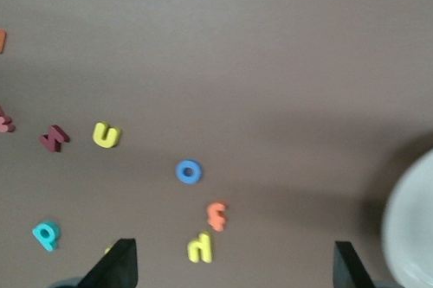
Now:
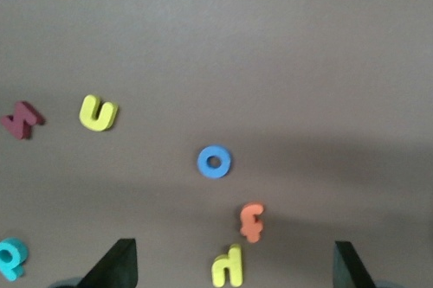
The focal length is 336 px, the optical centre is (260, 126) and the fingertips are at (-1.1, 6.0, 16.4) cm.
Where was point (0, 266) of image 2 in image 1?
[41, 240]
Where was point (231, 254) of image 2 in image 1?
[203, 239]
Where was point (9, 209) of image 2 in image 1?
[47, 201]
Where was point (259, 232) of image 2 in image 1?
[222, 223]
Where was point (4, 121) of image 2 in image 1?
[42, 139]
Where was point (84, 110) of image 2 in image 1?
[96, 132]
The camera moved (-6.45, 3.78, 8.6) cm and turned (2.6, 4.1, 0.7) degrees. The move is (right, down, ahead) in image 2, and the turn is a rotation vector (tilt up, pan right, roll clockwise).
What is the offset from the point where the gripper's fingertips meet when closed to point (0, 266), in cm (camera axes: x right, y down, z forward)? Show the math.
Match in image 1: (41, 240)
Lens distortion: small
Corrected for the turn = (41, 240) rotated by (-2.6, -4.1, -0.7) degrees = (2, 267)
Parallax in x = 2 − 0 = 2 px, too small to triangulate
Depth ≈ 27.0 cm
Right of the camera ≈ -21.1 cm
Down from the camera ≈ 11.4 cm
From the fingertips = (right, down, depth) − fingertips = (-21.1, 11.4, 27.0) − (-1.1, 6.0, 16.4) = (-20.0, 5.4, 10.6) cm
Would closing now pinch that exact spot? no
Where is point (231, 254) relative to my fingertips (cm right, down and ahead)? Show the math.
Match in image 1: (203, 239)
Lens distortion: small
Corrected for the turn = (203, 239) rotated by (-2.6, -4.1, -0.7) degrees = (178, 259)
Parallax in x = 178 − 231 = -53 px
Pixels from centre = 178 − 260 = -82 px
Depth = (focal length × move right − pixels from centre × move ahead) ÷ parallax = (336 × (-6.45) − (-82) × 8.6) ÷ (-53) = (-2167.2 − (-705.2)) ÷ (-53) = -1462 ÷ (-53) = 27.6 cm
Right of the camera = (x − centre x) × depth ÷ focal length = (231 − 260) × 27.6 ÷ 336 = -2.4 cm
Down from the camera = (y − centre y) × depth ÷ focal length = (254 − 126) × 27.6 ÷ 336 = 10.5 cm
From the fingertips = (right, down, depth) − fingertips = (-2.4, 10.5, 27.6) − (-1.1, 6.0, 16.4) = (-1.3, 4.5, 11.2) cm
Would closing now pinch that exact spot? no
